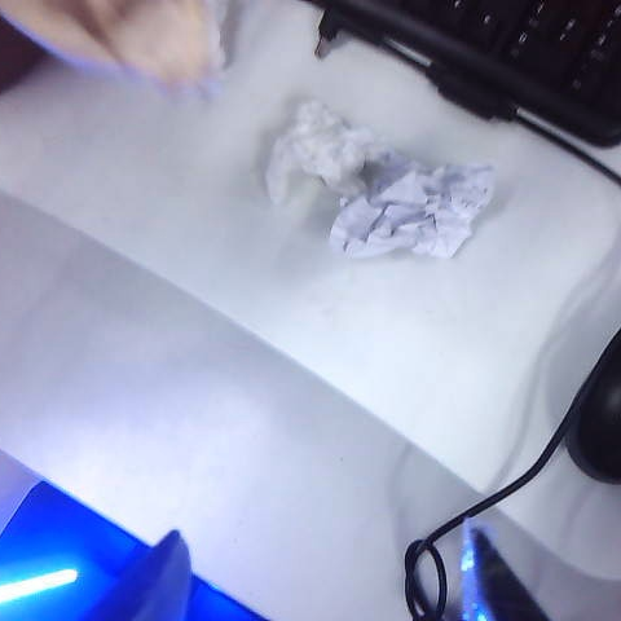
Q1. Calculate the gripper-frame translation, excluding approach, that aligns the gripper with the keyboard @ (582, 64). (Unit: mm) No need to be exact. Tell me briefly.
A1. About 115 millimeters to the right and 26 millimeters up.

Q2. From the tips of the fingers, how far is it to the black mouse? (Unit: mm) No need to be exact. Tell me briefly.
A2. 225 millimeters in a straight line.

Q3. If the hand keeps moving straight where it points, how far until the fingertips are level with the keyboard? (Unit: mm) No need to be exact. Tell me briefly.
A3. The keyboard: 291 millimeters.

